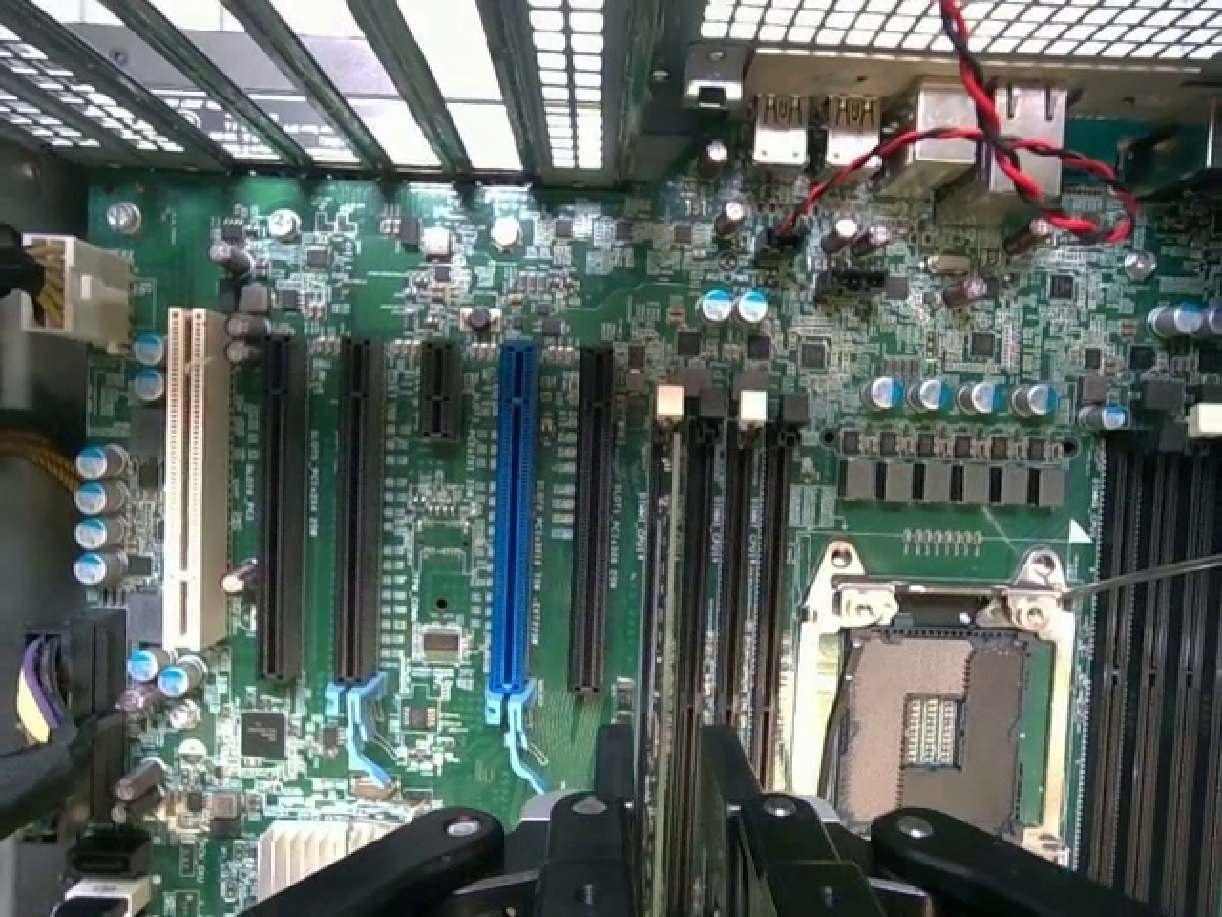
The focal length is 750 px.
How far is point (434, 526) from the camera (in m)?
0.202
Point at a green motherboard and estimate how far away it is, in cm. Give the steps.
Position in the image: (940, 495)
Endpoints: (648, 190), (655, 813)
Span in pixels = √((655 - 648)² + (813 - 190)²) = 623 px
True span ≈ 16.8 cm
Depth = focal length × true span / span in pixels = 750 × 16.8 / 623 = 20.2 cm
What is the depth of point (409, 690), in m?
0.204
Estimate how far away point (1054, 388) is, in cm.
20.3
